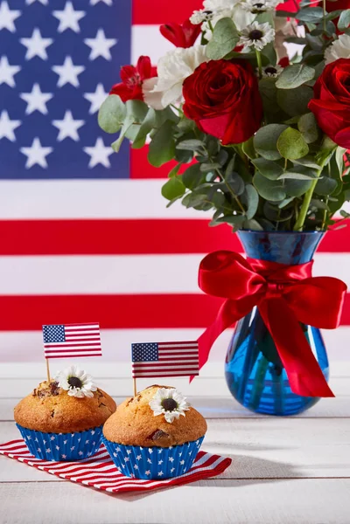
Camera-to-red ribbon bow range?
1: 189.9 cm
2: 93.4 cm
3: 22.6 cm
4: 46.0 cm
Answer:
2
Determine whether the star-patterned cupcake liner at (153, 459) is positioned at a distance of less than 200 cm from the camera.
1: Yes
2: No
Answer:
1
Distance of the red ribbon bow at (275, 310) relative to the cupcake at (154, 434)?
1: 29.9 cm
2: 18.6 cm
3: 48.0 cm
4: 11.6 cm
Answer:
2
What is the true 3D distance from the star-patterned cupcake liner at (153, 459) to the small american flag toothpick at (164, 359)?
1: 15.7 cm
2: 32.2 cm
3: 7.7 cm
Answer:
3
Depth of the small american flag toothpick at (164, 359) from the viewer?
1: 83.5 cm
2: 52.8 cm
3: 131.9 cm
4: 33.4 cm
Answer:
1
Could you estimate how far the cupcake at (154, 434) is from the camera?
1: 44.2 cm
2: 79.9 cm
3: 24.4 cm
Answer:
2
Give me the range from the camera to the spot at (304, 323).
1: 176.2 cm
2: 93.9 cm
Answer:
2
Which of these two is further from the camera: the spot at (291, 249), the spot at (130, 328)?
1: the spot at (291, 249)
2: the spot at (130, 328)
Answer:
2
